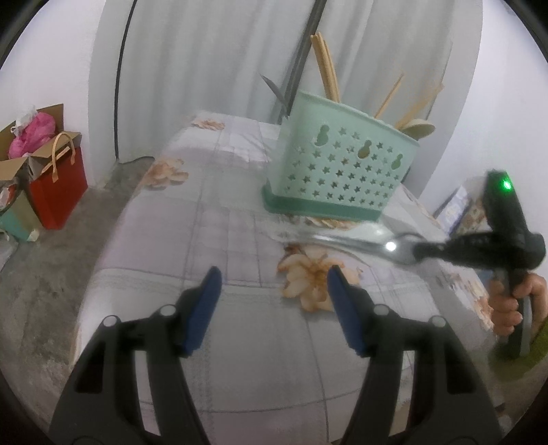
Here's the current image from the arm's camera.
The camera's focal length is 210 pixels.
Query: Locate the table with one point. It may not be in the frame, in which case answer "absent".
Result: (178, 240)
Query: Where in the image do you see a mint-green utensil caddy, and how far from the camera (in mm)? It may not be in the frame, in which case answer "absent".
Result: (339, 171), 234 millimetres
